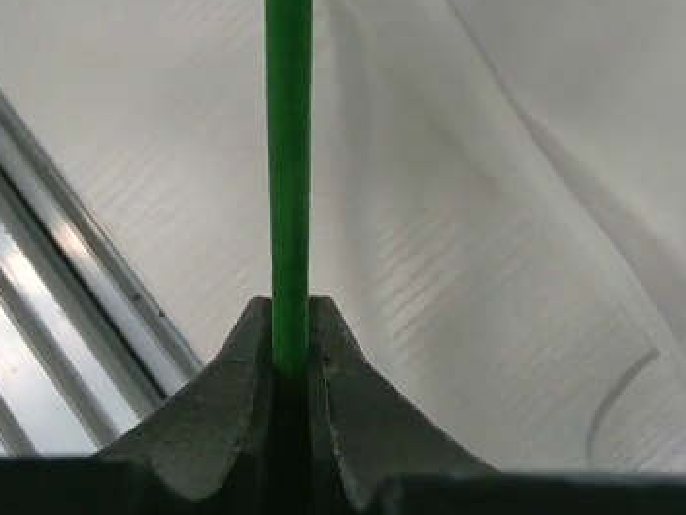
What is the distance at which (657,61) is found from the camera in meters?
0.23

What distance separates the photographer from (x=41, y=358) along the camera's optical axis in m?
0.27

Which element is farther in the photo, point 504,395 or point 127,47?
point 127,47

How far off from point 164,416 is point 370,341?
15.8 centimetres

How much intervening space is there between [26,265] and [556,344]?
0.19m

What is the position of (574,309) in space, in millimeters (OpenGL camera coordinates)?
(69, -15, -231)

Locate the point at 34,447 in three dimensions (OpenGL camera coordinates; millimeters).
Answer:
(-110, -68, -270)

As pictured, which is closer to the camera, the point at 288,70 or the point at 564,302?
the point at 288,70

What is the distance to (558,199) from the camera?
233mm

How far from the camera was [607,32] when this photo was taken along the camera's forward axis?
0.23m

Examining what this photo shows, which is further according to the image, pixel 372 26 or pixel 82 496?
pixel 372 26

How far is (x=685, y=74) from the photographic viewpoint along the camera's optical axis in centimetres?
22.8

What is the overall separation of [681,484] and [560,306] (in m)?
0.20

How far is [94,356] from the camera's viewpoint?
0.878ft

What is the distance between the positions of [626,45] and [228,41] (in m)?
0.13

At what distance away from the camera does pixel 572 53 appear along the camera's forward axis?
23.5cm

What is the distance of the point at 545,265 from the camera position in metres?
0.23

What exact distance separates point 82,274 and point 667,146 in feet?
0.66

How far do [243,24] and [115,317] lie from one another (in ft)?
0.37

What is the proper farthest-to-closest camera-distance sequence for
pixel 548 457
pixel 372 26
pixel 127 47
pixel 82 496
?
pixel 127 47 > pixel 372 26 > pixel 548 457 > pixel 82 496

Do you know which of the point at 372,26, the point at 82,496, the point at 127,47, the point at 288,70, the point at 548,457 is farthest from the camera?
the point at 127,47

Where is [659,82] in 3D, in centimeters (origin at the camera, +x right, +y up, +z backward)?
(9.5, 5.3, -22.9)

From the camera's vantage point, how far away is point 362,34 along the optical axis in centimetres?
25.4
